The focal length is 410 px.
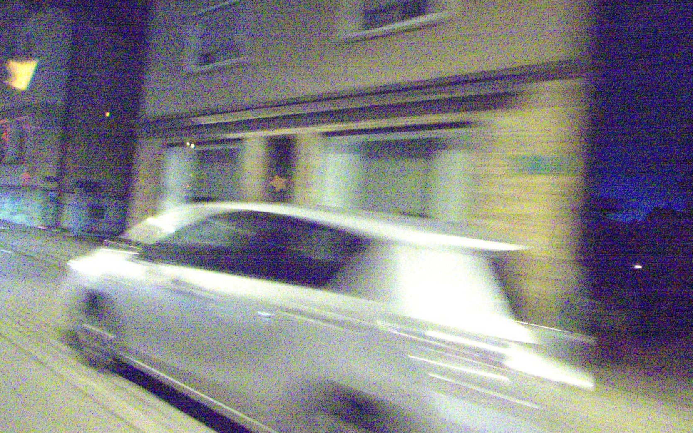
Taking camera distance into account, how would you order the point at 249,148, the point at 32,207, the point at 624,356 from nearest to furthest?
the point at 624,356 < the point at 249,148 < the point at 32,207

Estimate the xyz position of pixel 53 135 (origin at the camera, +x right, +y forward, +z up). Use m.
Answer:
(-9.91, 13.64, 2.63)

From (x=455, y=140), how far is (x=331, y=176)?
2.30 meters

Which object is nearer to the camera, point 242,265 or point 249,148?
point 242,265

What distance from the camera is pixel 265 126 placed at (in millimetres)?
7988

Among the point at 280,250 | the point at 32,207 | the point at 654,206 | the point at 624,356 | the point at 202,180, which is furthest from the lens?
the point at 654,206

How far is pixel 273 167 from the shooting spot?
8363 millimetres

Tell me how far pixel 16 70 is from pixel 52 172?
450 centimetres

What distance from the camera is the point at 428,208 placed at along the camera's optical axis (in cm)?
668

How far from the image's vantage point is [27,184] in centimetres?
1353

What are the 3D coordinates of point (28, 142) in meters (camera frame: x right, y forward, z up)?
(-10.96, 13.90, 2.45)

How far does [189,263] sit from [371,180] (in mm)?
4471

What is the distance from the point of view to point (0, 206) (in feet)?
47.8

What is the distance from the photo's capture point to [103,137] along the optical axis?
15.1 meters

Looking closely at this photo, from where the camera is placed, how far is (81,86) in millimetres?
14374

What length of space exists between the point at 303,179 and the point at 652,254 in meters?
64.0

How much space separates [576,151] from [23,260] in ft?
33.1

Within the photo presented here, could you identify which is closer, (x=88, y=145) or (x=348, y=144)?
(x=348, y=144)

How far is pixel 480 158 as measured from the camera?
227 inches

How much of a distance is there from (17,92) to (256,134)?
1254 centimetres

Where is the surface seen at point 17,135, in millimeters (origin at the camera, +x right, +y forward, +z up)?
(-11933, 14624, 2802)

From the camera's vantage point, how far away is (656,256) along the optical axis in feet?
182

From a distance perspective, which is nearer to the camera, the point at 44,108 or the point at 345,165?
the point at 345,165
